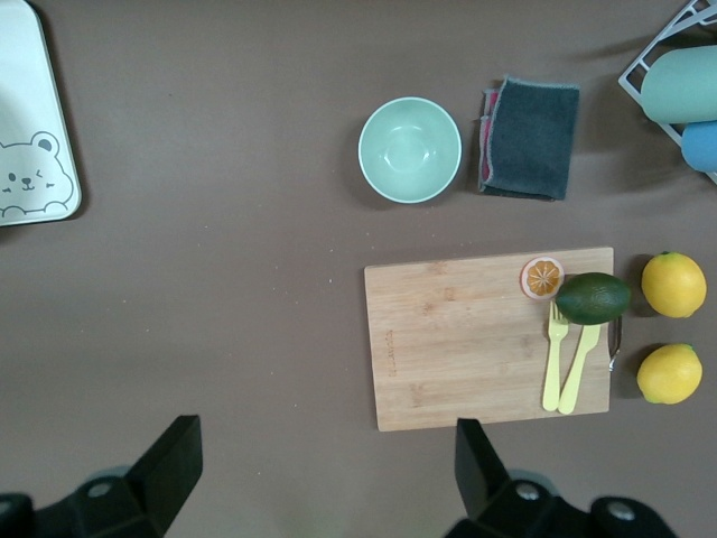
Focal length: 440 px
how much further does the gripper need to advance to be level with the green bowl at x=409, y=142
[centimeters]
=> 39.6 centimeters
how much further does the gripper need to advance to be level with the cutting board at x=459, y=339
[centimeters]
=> 41.6 centimeters
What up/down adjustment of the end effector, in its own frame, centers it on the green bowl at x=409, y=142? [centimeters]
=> up 17.4 centimeters
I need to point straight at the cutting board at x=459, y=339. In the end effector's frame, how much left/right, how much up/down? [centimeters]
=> right 14.8 centimeters; down 8.1 centimeters
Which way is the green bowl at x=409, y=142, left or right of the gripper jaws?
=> right
